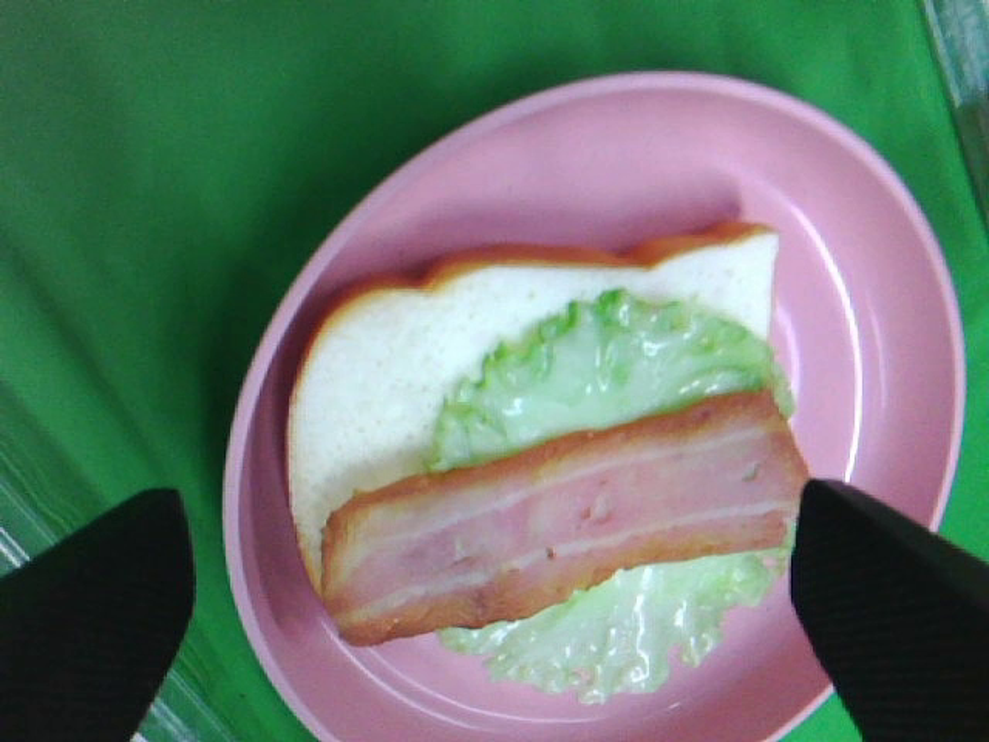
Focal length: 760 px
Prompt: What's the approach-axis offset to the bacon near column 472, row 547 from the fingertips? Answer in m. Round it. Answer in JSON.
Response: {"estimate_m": 0.06}

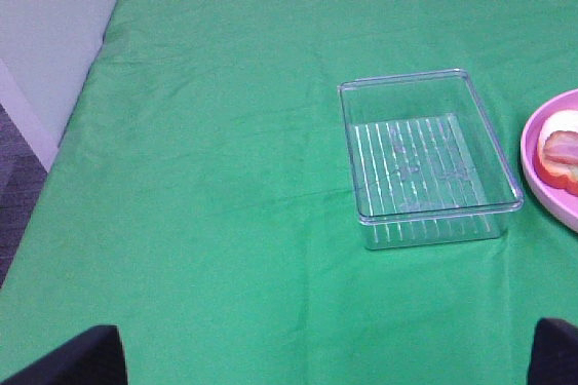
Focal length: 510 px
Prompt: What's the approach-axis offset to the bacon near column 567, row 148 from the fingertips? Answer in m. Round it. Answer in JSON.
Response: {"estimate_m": 0.35}

